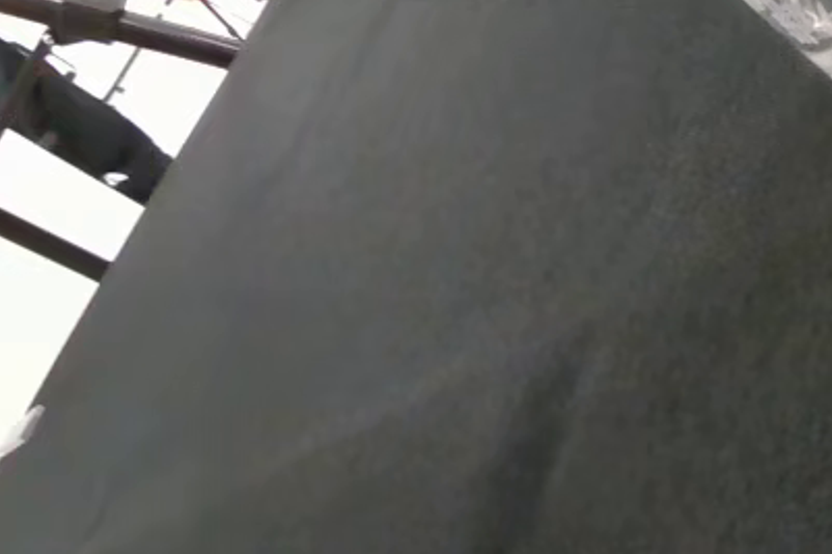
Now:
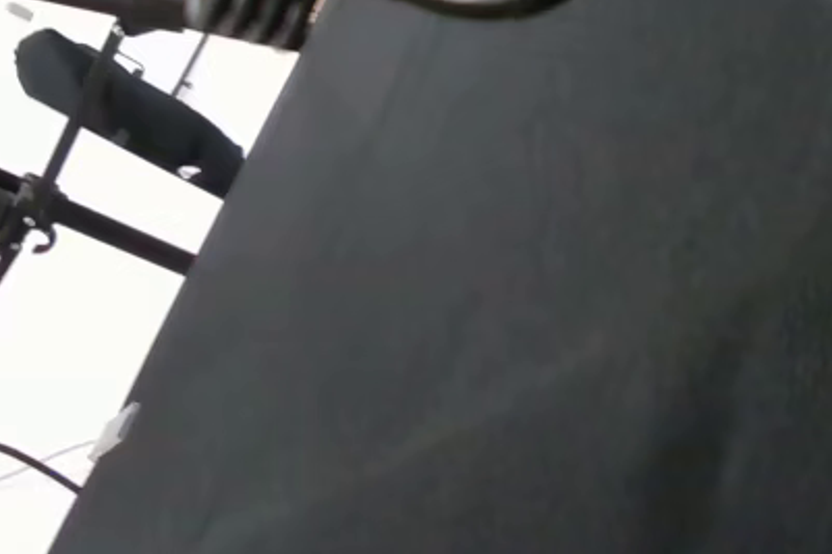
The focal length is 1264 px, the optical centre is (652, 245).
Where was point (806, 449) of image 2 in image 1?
[615, 458]
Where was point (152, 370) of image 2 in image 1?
[60, 374]
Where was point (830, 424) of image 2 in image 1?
[636, 437]
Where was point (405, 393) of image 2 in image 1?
[292, 402]
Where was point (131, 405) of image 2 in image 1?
[36, 408]
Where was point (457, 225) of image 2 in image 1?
[355, 248]
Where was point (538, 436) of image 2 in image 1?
[403, 444]
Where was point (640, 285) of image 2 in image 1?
[503, 311]
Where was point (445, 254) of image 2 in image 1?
[341, 274]
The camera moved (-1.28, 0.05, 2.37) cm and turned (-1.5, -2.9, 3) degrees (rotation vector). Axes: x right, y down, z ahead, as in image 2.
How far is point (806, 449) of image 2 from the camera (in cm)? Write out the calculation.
In image 1: (615, 458)
Lens distortion: small
Without the rotation = (615, 458) rotated by (1.5, 2.9, -3) degrees = (689, 424)
Disparity in x = 689 - 806 = -117 px
Pixels from centre = 689 - 652 = 37 px
Depth = (focal length * move right - pixels from centre * move ahead) / disparity = (1264 * (-1.28) - 37 * 2.37) / (-117) = (-1617.92 - 87.69) / (-117) = -1705.61 / (-117) = 14.6 cm
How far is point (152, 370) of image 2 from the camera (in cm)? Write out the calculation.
In image 1: (60, 374)
Lens distortion: small
Without the rotation = (60, 374) rotated by (1.5, 2.9, -3) degrees = (144, 367)
Disparity in x = 144 - 152 = -8 px, too small to triangulate
Depth ~ 54.2 cm
